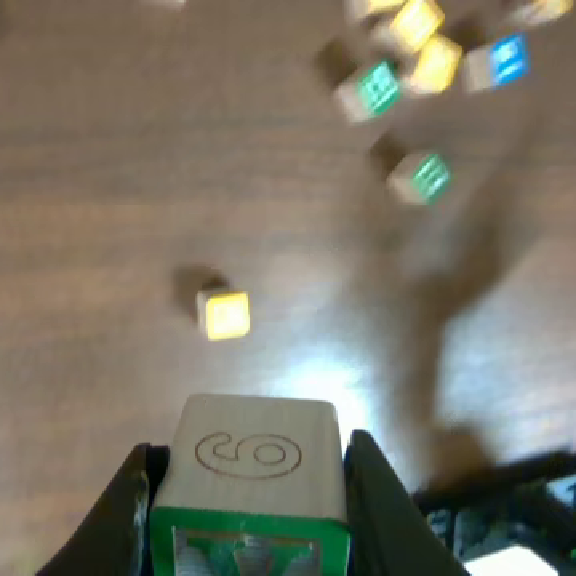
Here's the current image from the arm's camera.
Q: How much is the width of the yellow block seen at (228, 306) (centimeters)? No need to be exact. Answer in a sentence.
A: I'd say 3 cm.
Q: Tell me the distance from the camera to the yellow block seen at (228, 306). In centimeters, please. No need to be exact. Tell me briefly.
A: Estimated at 38 cm.
